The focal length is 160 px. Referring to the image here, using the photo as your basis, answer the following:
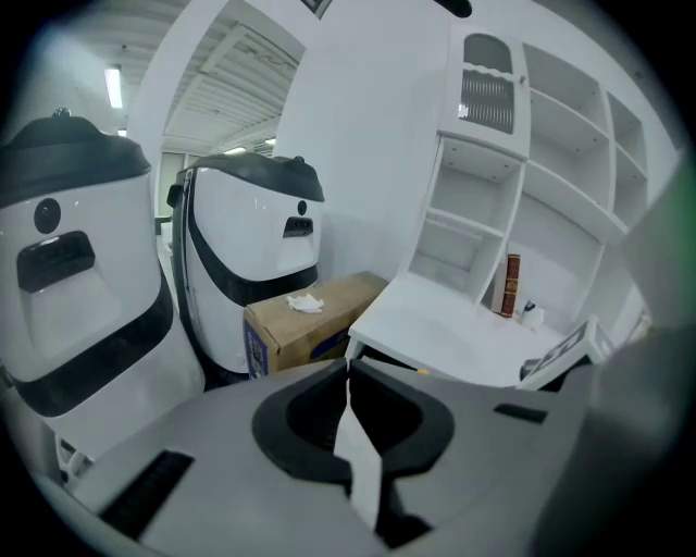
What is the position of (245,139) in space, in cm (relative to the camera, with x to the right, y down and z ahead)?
(-261.6, -355.6, 307.2)

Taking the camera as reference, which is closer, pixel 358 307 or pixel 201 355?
pixel 358 307

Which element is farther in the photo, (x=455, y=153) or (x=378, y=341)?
(x=455, y=153)

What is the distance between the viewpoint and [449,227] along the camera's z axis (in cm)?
64.2

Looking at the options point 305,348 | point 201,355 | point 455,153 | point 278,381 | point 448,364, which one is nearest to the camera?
point 278,381

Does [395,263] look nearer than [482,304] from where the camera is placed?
No

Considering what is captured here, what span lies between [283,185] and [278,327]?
16.55 inches

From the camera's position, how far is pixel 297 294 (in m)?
0.45

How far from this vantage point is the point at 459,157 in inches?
17.49

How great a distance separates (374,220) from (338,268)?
1.127 ft

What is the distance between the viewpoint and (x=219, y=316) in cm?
48.1

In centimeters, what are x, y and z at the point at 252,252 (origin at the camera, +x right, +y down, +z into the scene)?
(-28.7, -7.6, 45.9)

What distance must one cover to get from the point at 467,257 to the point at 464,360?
0.57 m

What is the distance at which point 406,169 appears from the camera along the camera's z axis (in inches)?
26.45

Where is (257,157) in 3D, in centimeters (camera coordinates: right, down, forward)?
(-27.2, -36.5, 39.5)

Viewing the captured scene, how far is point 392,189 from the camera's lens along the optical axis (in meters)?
0.73

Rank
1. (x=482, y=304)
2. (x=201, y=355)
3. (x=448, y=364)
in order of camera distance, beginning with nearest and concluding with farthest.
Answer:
1. (x=448, y=364)
2. (x=482, y=304)
3. (x=201, y=355)

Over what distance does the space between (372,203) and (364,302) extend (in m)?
0.53

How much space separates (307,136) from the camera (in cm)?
87.5

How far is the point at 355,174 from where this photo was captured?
31.43 inches

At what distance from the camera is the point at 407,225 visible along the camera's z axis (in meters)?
0.73

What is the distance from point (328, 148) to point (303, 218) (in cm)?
59.7

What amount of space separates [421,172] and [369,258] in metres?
0.49
